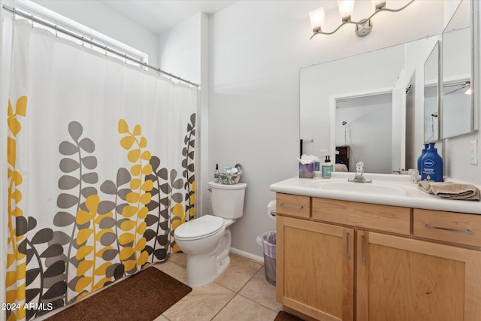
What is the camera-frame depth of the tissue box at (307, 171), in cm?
158.0
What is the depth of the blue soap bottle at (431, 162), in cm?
114.7
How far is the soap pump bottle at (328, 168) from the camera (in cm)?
155.6
